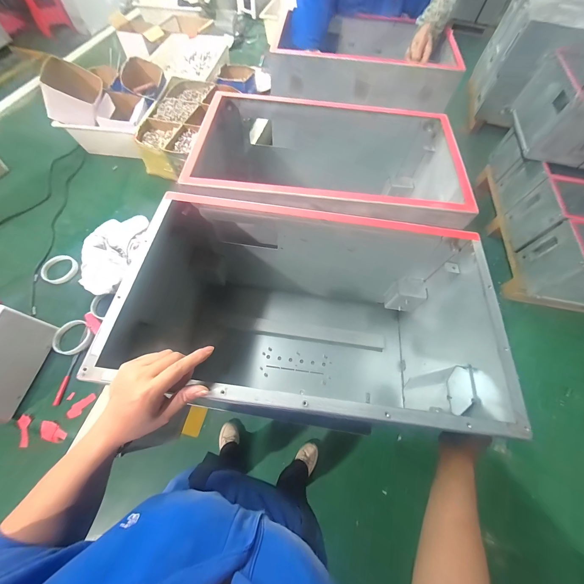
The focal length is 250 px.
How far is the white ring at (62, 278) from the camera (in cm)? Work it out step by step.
Edges: (40, 270), (79, 269)
Actual span ≈ 10.9 cm
Apparent span = sqrt((79 - 40)^2 + (270 - 269)^2) = 39 px
Depth = focal length * actual span / apparent span = 250 * 10.9 / 39 = 69.9 cm
